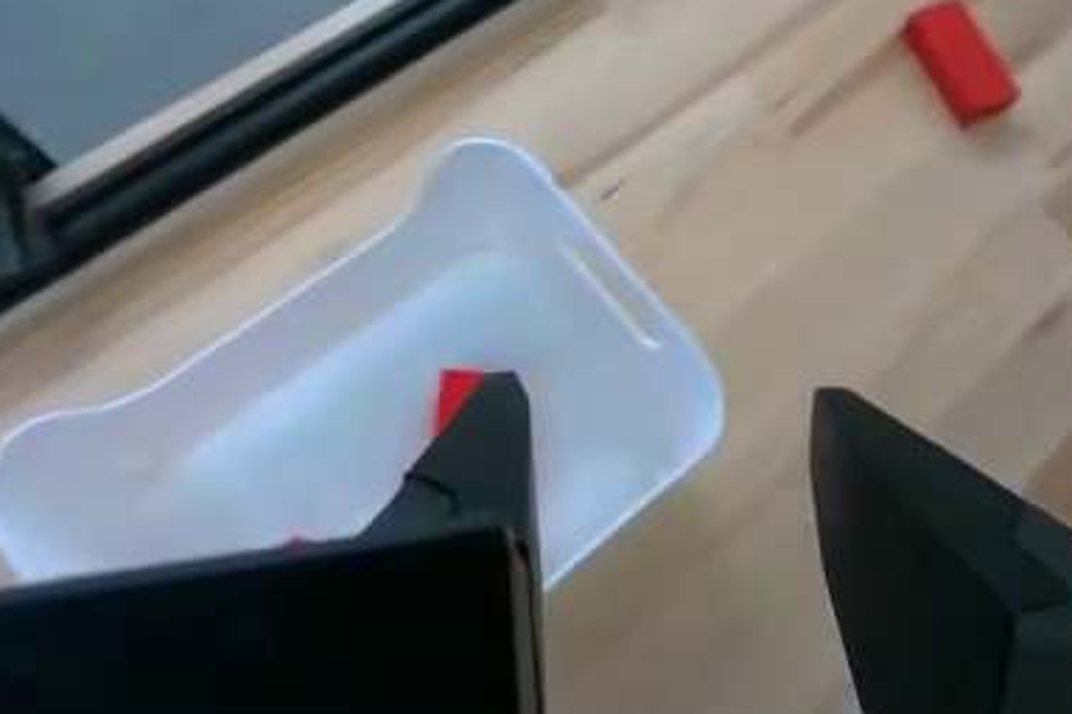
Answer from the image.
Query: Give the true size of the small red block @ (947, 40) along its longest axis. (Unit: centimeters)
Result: 6.4cm
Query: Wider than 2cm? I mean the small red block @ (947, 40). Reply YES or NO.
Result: YES
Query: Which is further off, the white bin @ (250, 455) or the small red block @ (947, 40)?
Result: the small red block
